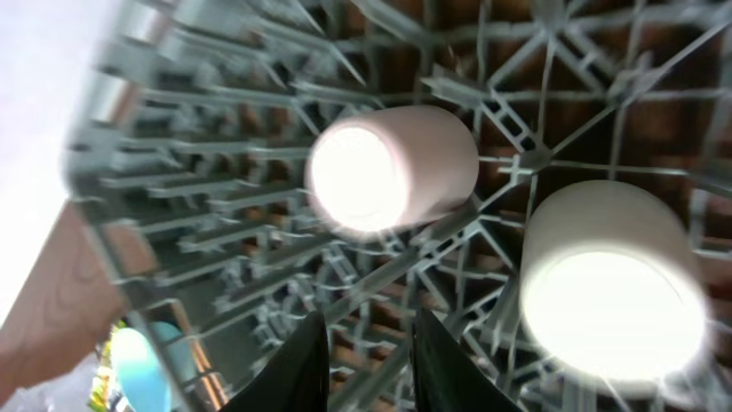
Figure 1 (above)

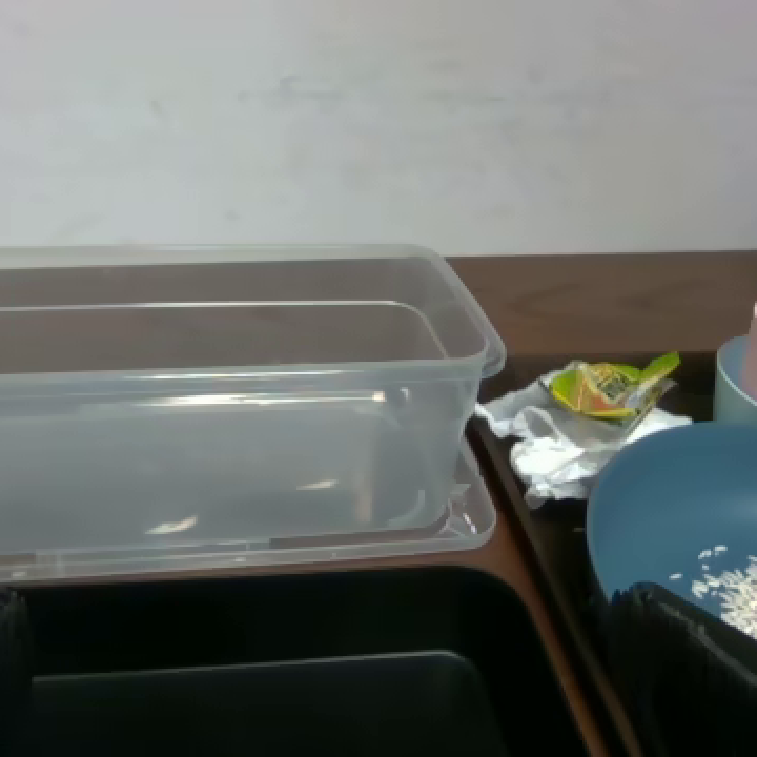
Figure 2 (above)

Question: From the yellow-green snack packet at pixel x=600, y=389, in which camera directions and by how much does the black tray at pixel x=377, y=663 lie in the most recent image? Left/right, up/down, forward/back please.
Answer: 12.1 centimetres to the left / 10.7 centimetres down / 8.1 centimetres back.

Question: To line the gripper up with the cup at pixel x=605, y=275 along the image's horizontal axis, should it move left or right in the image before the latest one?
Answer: Right.

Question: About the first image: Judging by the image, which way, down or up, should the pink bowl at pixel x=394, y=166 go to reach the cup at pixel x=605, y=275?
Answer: Down.

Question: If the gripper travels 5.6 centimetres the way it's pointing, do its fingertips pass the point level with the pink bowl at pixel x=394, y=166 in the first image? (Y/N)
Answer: N.

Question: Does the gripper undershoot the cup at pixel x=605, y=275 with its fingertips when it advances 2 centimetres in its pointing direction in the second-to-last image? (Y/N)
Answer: Y.

